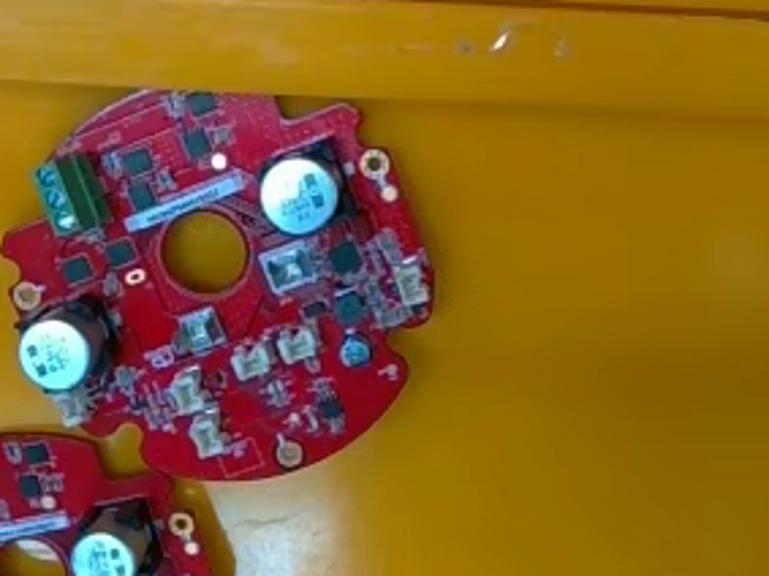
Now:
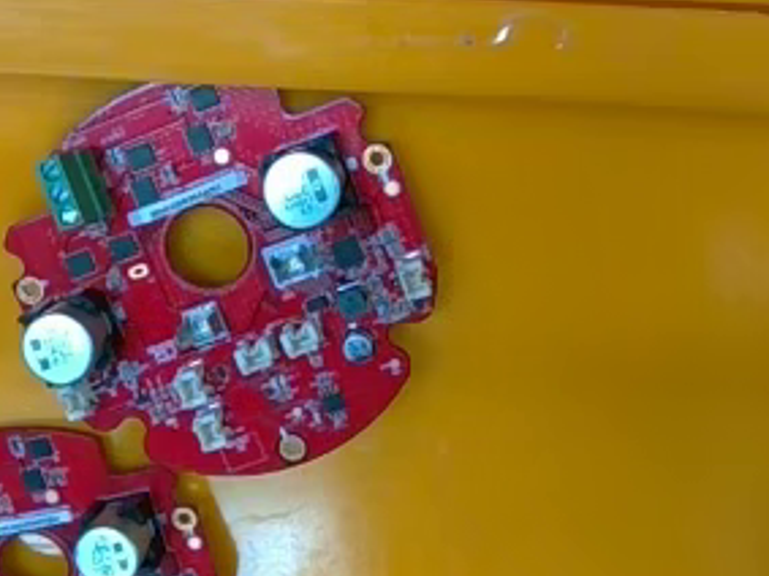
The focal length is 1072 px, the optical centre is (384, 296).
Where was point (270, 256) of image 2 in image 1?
[267, 261]
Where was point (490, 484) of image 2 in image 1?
[488, 490]
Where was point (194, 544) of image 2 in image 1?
[191, 549]
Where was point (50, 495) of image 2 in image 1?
[46, 501]
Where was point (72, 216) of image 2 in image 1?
[68, 221]
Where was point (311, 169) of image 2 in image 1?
[308, 175]
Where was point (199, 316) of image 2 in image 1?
[196, 321]
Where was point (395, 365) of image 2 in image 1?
[392, 370]
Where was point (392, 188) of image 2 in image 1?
[389, 193]
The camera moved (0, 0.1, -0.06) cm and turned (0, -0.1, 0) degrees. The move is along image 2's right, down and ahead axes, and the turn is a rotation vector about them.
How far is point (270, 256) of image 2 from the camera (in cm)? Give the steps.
Match in image 1: (267, 261)
Lens distortion: small
With the camera's turn undone = (267, 261) rotated by (0, 0.1, 0) degrees = (269, 261)
Shift in y = 261 - 256 = 5 px, too small to triangulate
Depth: about 23.7 cm
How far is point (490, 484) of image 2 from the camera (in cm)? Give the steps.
Match in image 1: (488, 490)
Lens distortion: small
With the camera's turn undone = (488, 490) rotated by (0, 0.1, 0) degrees = (490, 490)
Shift in y = 490 - 484 = 6 px, too small to triangulate
Depth: about 26.9 cm
